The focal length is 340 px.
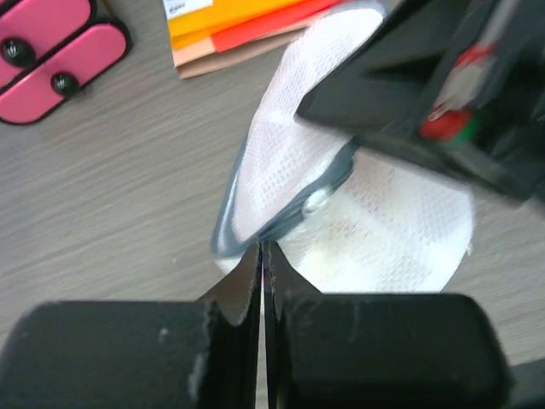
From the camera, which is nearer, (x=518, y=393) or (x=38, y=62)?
(x=518, y=393)

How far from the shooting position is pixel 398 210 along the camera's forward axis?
0.596 feet

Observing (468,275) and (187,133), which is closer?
(468,275)

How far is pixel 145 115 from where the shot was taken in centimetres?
40.4

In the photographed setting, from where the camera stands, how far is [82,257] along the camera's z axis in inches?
15.15

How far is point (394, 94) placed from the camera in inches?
4.12

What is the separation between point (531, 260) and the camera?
28.0 cm

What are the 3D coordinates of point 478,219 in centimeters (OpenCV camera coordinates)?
(18.4, 1.3, 29.6)

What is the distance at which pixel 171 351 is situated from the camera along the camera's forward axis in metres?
0.031

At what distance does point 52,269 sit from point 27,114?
19.7cm

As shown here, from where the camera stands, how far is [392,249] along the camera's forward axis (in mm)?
179

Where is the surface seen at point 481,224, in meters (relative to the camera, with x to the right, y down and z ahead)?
(0.185, 0.018, 0.295)

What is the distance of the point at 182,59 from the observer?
37.0 centimetres

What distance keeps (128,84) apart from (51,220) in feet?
0.631

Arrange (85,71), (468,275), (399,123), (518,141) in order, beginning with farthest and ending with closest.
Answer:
(85,71) > (468,275) > (399,123) > (518,141)

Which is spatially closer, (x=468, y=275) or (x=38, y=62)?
(x=468, y=275)

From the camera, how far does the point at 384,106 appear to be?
0.105m

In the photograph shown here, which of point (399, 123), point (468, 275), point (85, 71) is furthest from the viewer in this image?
point (85, 71)

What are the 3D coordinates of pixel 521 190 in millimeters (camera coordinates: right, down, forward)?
(59, -3, 79)

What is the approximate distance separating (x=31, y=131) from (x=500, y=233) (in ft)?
1.821

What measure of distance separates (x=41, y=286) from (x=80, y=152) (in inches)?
6.52

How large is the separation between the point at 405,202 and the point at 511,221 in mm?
175

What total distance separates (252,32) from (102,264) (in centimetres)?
30.6
